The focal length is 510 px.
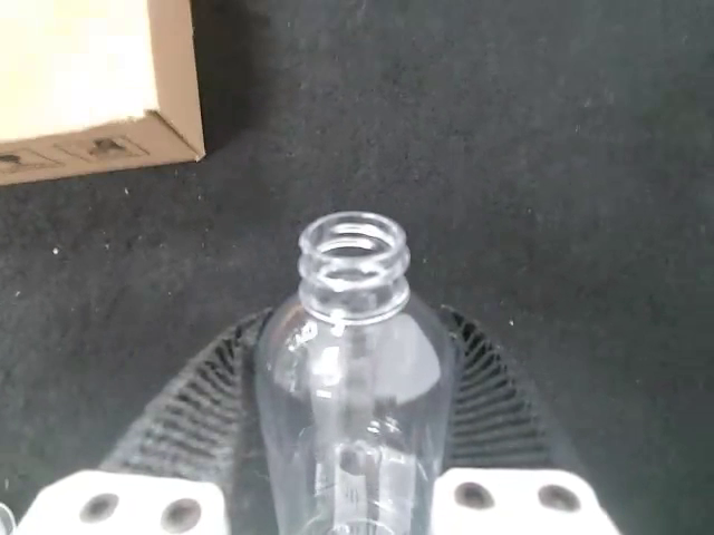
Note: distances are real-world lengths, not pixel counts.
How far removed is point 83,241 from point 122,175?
30mm

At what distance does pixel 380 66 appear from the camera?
203mm

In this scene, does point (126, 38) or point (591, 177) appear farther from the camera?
point (591, 177)

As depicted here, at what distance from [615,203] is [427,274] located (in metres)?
0.08

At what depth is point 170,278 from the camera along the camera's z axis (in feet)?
0.65

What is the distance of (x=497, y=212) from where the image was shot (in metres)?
0.20

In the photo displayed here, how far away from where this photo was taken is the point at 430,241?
198 millimetres

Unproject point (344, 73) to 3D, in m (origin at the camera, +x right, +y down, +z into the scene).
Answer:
(-0.003, -0.076, 0.204)

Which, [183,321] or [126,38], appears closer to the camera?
[126,38]

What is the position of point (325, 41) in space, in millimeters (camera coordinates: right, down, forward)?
(-10, -89, 205)

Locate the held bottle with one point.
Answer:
(356,279)

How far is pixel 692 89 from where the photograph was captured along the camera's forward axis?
0.20 metres

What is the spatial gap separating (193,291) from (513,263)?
0.13 metres

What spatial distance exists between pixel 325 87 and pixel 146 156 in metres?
0.07

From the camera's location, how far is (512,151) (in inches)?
7.85

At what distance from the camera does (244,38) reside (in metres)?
0.21

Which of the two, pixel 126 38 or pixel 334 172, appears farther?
pixel 334 172

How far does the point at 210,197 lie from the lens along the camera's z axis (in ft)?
0.66
